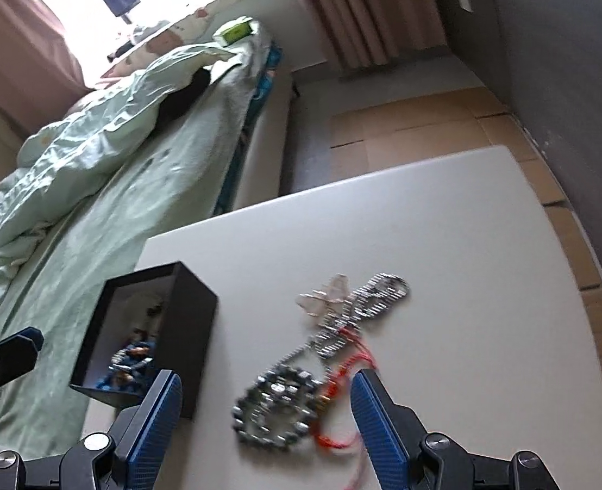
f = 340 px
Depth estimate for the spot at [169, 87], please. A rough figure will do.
0.71 m.
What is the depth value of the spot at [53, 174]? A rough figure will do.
0.68 m.
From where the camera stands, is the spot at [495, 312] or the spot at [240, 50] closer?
The spot at [495, 312].
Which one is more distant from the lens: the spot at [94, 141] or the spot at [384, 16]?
The spot at [384, 16].
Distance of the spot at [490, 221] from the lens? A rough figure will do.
0.23 m.
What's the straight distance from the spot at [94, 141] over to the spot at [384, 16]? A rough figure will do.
1.30 m.
